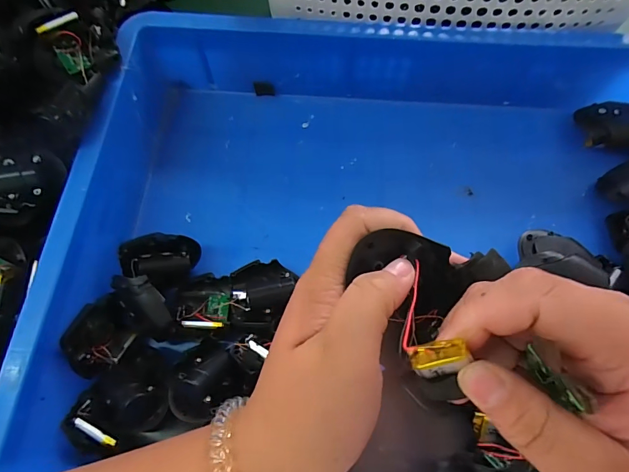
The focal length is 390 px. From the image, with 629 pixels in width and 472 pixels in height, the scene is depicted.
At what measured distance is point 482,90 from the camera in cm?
37.7

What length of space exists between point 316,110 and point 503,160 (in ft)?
0.618

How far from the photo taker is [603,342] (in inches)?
4.55

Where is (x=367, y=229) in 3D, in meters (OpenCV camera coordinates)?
(0.023, -0.003, 0.170)

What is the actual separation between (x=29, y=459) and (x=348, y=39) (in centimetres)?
38.2

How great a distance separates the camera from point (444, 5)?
332 millimetres

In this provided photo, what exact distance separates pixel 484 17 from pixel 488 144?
4.33 inches

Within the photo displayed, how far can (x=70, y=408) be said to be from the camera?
0.902 feet

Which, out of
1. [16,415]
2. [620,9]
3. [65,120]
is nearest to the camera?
[16,415]

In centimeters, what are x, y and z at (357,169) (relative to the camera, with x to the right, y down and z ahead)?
(4.1, -6.4, 37.7)

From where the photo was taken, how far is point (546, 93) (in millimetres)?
372

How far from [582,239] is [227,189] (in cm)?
31.9

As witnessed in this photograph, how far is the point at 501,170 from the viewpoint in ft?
1.215

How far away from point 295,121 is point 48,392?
30.1 cm

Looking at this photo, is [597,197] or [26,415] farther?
[597,197]

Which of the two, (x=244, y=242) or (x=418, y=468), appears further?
(x=244, y=242)

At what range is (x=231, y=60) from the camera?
14.86 inches

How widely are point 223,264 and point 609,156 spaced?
362mm

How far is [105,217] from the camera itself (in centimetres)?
30.9

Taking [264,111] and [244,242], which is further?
[264,111]

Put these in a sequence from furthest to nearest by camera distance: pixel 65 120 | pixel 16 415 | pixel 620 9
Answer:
pixel 620 9, pixel 65 120, pixel 16 415

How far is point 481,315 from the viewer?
0.424 ft

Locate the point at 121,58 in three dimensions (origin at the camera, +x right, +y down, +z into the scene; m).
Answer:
(-0.160, -0.148, 0.326)
